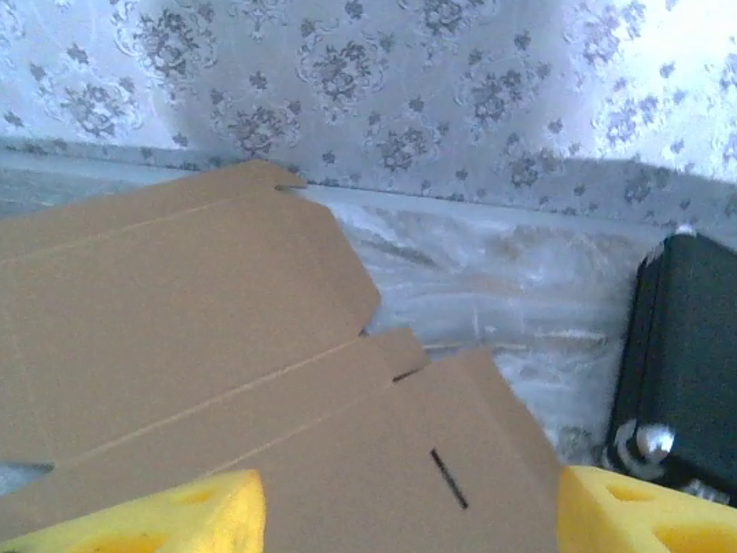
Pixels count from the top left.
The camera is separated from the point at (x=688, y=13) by 35.0 cm.
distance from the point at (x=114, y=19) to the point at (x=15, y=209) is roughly 14.7 cm
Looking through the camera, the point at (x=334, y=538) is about 29.7 cm away.
